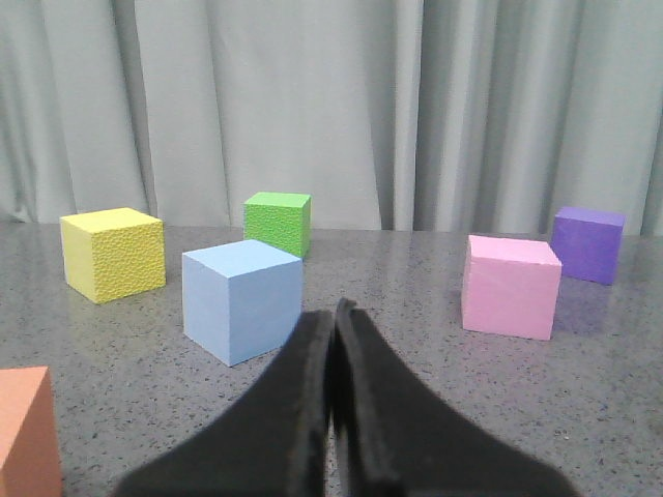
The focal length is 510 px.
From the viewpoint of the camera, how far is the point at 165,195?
627 millimetres

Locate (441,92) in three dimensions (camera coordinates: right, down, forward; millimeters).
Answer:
(140, -170, 653)

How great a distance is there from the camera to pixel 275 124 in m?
0.626

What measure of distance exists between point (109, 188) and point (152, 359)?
353 mm

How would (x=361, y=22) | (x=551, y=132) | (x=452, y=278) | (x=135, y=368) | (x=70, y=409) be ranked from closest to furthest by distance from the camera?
1. (x=70, y=409)
2. (x=135, y=368)
3. (x=452, y=278)
4. (x=361, y=22)
5. (x=551, y=132)

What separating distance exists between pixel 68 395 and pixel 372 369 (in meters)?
0.266

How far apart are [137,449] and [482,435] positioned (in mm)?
230

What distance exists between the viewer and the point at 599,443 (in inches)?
10.53

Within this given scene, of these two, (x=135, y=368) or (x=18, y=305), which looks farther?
(x=18, y=305)

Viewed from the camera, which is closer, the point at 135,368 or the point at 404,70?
the point at 135,368

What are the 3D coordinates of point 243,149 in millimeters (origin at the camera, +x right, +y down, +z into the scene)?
(-110, -95, 633)

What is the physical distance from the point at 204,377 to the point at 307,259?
9.34 inches

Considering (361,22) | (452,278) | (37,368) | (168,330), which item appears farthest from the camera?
(361,22)

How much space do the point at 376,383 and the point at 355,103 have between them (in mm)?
565

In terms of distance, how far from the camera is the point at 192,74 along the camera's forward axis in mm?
590

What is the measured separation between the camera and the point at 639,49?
635 millimetres

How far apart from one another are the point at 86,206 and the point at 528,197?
0.561m

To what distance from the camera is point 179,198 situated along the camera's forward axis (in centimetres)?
63.0

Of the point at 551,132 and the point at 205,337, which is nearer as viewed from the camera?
the point at 205,337

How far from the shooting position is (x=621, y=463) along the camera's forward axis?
0.831 feet

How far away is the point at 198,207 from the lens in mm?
637

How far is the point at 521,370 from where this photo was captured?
1.103ft

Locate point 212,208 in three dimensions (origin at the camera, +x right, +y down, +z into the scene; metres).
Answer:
(-0.150, -0.021, 0.639)
